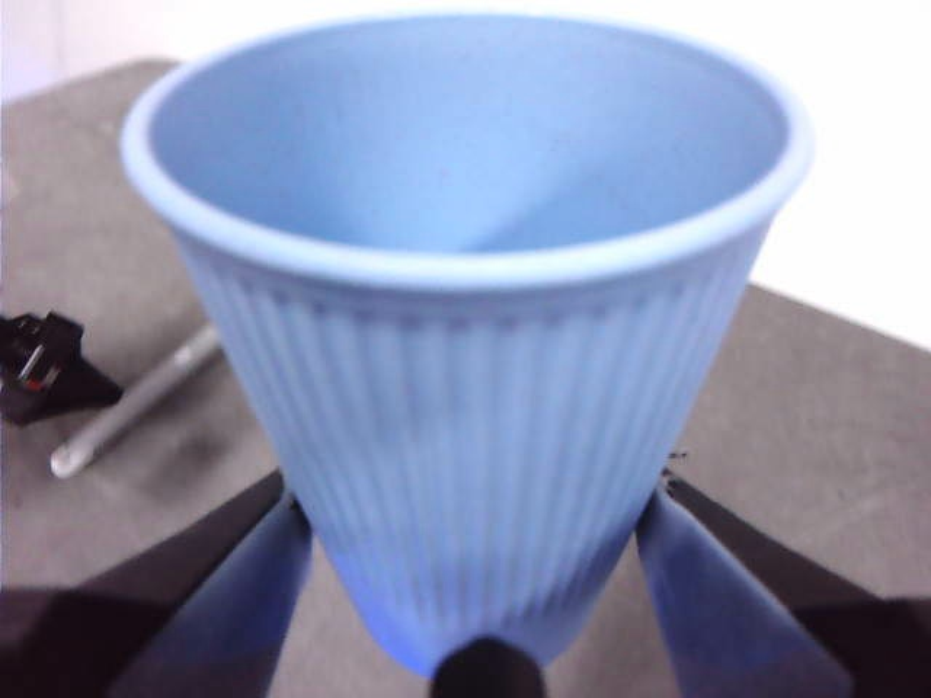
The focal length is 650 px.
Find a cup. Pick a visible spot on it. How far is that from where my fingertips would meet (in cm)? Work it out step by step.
Where the fingertips would meet: pixel (476, 473), depth ≈ 13.4 cm
Cup: pixel (470, 233), depth ≈ 12.4 cm
Ahead = object depth - fingertip depth = 12.4 - 13.4 = -1.0 cm
Right of the fingertips ≈ -0.1 cm
Down from the fingertips ≈ -4.7 cm
Straight-line distance = √(ahead² + right² + down²) = √((-1.0)² + (-0.1)² + (-4.7)²) = 4.8 cm
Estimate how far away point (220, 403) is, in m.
0.53
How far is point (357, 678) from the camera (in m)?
0.40
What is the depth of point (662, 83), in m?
0.10
